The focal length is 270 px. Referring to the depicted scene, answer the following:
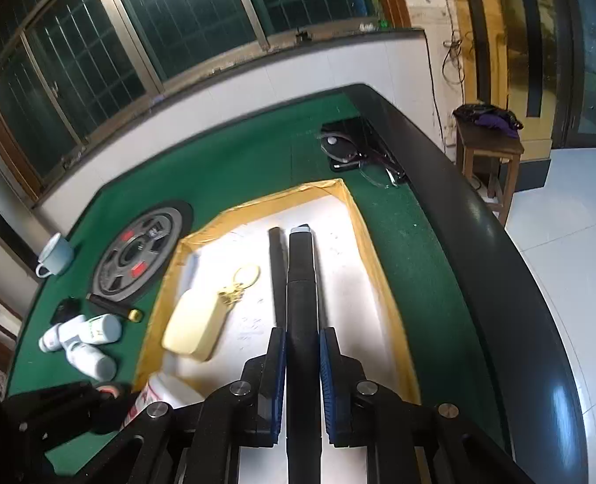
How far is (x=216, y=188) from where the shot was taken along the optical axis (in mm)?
415

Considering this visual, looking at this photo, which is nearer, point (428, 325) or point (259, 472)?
point (259, 472)

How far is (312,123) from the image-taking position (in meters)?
0.49

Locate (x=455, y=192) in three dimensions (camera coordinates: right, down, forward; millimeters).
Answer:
(166, -56, 250)

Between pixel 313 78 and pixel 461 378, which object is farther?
pixel 313 78

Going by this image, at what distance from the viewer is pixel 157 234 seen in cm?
37.6

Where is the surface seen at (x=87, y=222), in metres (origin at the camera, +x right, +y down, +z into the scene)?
(-0.579, -0.071, 0.580)

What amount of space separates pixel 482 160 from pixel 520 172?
28.8 centimetres

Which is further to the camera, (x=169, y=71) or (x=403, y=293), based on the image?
(x=169, y=71)

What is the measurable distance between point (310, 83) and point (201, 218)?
110.7 cm

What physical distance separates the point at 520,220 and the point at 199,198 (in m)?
1.44

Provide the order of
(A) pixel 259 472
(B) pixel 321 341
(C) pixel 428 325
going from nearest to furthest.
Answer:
(B) pixel 321 341, (A) pixel 259 472, (C) pixel 428 325

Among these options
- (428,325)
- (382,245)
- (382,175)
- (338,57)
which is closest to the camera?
(428,325)

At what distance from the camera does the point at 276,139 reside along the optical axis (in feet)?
1.56

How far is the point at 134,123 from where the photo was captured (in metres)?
1.18

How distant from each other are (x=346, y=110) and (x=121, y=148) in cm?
137.1

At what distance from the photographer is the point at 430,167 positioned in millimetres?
288

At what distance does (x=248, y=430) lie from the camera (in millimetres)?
63

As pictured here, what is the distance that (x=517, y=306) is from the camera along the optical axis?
0.15 m

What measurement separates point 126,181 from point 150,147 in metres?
0.79

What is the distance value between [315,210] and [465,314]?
0.16 metres

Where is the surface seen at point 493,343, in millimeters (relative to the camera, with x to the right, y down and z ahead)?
(138, 67, 144)

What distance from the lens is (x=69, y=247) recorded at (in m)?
0.46
